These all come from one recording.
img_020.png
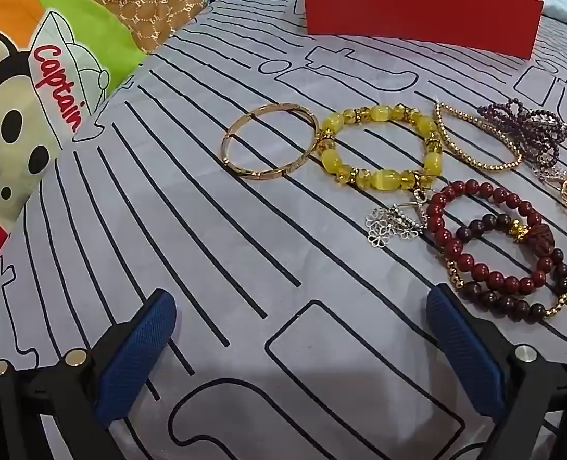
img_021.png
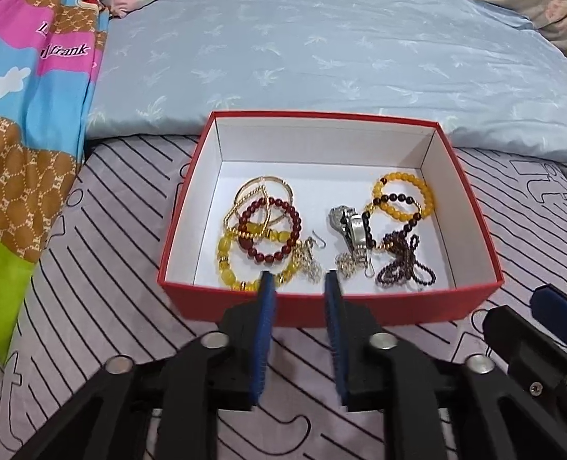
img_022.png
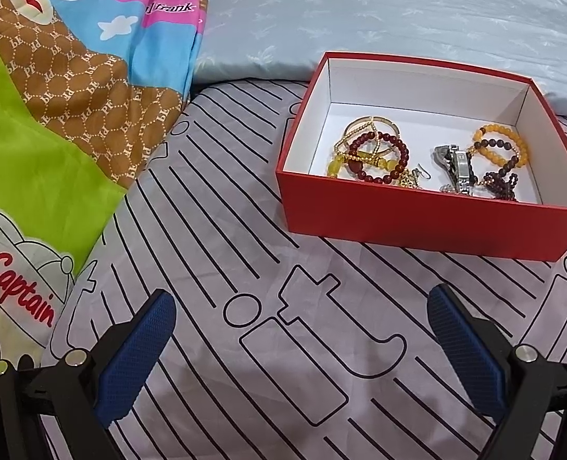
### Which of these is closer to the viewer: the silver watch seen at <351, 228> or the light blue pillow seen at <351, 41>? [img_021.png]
Closer: the silver watch

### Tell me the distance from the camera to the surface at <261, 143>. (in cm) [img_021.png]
About 31.5 cm from the camera.

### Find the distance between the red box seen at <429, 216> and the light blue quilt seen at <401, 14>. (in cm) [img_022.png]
Straight line: 42.0 cm.

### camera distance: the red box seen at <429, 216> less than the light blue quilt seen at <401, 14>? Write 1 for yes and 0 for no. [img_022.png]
1

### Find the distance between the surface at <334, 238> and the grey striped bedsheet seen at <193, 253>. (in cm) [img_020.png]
approx 6.4 cm

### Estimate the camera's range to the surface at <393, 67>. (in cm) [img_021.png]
Approximately 41.2 cm.

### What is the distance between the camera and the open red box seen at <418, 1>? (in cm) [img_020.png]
Around 20.3 cm.

